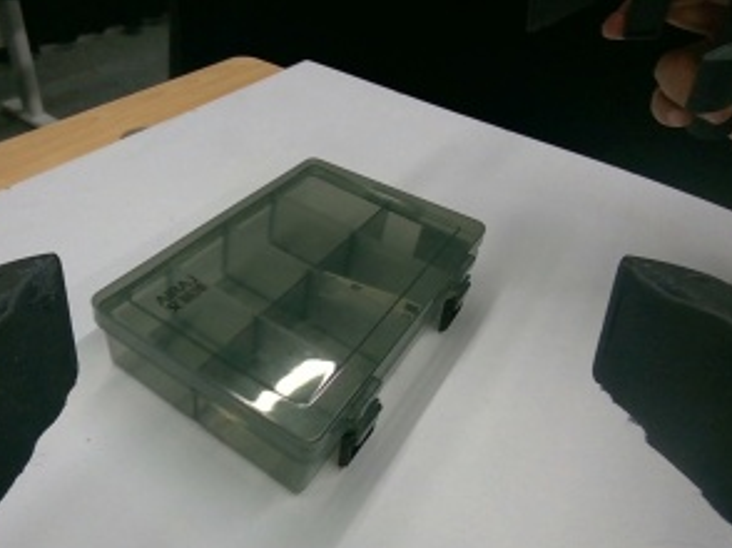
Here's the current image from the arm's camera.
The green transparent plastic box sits 0.294 metres from the camera.
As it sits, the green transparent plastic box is 0.050 metres tall.
